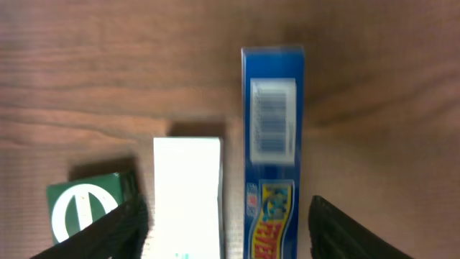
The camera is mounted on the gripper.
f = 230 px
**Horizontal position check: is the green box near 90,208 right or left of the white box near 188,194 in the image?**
left

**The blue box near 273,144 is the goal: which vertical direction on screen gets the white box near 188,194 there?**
up

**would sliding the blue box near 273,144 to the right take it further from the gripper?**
Yes

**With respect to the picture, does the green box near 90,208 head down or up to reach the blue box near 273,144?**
up

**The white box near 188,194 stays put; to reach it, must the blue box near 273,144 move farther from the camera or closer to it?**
farther

